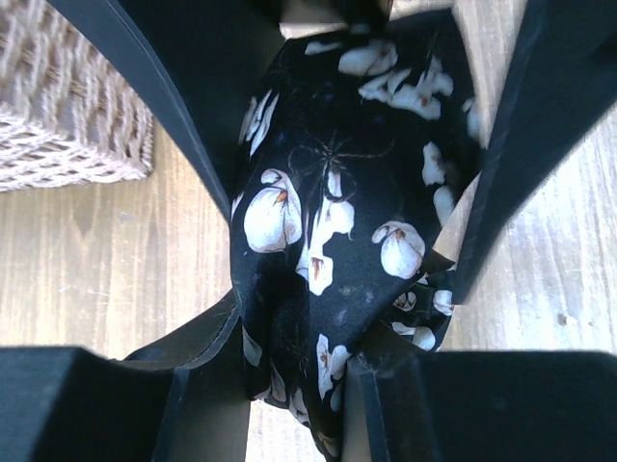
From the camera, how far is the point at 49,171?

Around 11.5 inches.

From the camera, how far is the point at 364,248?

Around 2.9 inches.

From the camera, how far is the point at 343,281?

Around 3.0 inches.

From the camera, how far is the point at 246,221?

Around 3.7 inches.

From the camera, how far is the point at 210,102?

Around 4.0 inches.

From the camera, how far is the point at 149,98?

Around 3.8 inches.

